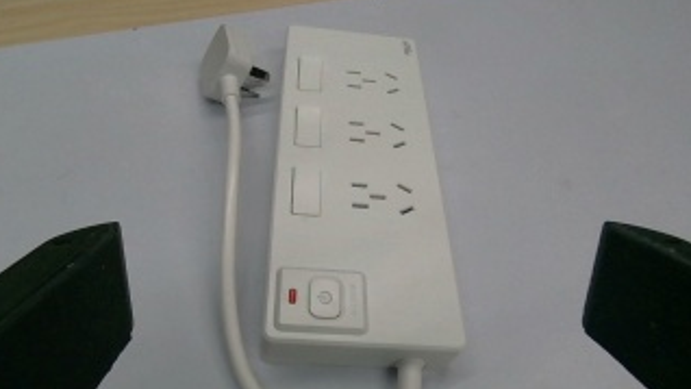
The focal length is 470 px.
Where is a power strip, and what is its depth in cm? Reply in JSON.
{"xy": [361, 309], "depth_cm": 19.7}
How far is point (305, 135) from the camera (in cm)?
24.9
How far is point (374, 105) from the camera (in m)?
0.270
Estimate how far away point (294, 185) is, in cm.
22.9
